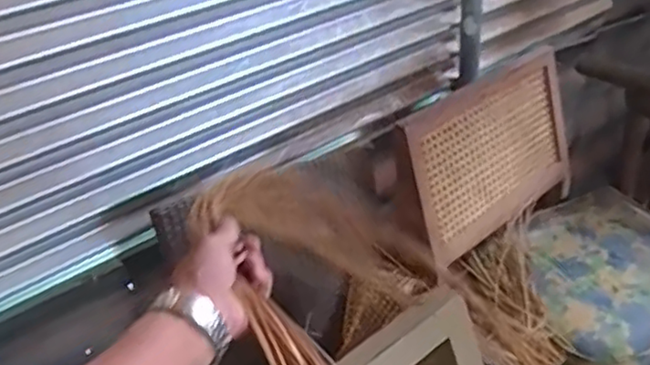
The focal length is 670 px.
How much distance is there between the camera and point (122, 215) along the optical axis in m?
1.166

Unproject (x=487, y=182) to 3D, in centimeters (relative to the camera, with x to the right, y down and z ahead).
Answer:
(32.5, -0.1, 134.9)

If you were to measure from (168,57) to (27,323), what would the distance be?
495 millimetres

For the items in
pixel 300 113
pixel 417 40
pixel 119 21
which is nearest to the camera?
pixel 119 21

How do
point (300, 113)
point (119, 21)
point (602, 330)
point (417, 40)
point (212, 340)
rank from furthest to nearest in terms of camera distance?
point (417, 40), point (300, 113), point (602, 330), point (119, 21), point (212, 340)

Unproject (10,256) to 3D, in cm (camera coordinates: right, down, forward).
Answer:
(-49.9, 11.8, 106.6)

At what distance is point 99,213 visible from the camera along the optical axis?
1139mm

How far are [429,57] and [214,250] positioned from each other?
3.319 feet

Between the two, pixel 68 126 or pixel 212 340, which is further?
pixel 68 126

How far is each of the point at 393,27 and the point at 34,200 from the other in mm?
761

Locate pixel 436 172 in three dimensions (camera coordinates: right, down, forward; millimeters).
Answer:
(208, -18, 1248)

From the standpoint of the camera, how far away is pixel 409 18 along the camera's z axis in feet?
4.613

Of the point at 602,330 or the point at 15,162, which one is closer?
the point at 15,162

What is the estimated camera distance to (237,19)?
3.708ft

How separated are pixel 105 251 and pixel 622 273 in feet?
3.121

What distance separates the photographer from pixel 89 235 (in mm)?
1140

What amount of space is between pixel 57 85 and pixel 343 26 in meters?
0.542

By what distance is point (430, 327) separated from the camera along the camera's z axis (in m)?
0.838

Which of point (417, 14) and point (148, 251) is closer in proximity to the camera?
point (148, 251)

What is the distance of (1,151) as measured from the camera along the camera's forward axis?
98.9cm

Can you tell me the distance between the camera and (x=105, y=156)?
3.618 feet

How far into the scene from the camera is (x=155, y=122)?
3.701ft

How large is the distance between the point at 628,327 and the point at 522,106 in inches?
18.93
